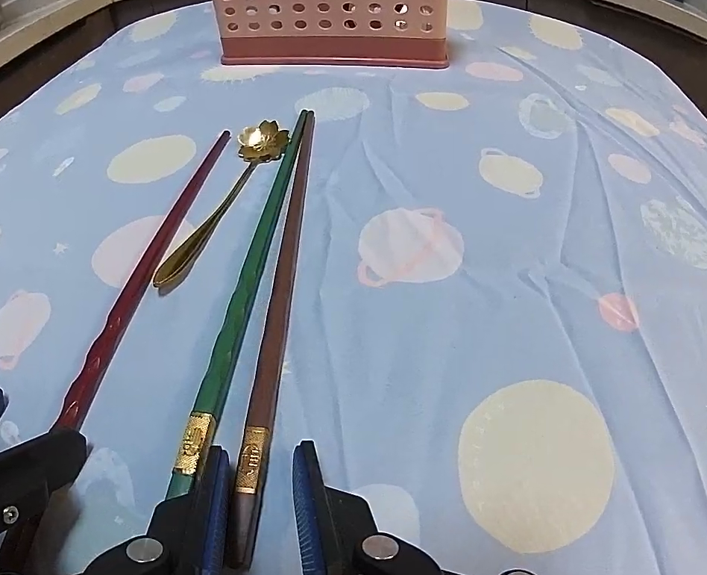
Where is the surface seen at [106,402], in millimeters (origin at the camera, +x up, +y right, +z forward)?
(-36, -79, 131)

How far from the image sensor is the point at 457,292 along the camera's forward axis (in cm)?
16.5

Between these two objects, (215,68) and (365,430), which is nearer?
(365,430)

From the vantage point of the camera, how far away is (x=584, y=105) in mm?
295

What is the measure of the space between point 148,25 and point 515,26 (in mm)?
414

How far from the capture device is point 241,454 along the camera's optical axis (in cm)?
11.9

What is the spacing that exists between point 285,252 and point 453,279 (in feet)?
0.211

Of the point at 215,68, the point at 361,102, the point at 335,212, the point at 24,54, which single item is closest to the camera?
the point at 335,212

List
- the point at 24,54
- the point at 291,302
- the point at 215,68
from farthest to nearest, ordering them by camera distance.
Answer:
1. the point at 24,54
2. the point at 215,68
3. the point at 291,302

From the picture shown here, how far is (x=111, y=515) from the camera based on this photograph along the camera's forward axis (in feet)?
0.346

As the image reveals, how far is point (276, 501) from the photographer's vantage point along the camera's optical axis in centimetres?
11.2

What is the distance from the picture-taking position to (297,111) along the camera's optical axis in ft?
0.876

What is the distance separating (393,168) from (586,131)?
0.148 m

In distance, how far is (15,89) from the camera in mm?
536

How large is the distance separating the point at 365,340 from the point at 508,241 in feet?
0.259

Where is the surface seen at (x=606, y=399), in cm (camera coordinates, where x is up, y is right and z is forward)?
(-3.3, 8.6, 13.5)

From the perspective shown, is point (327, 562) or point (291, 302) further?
point (291, 302)

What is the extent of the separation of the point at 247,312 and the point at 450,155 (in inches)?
5.43

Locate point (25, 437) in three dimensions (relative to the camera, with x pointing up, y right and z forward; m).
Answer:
(-0.048, -0.109, 0.120)

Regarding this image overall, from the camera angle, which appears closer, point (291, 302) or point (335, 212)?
point (291, 302)

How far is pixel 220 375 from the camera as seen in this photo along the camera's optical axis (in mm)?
136

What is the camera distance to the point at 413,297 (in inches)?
6.42

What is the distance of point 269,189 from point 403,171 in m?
0.064
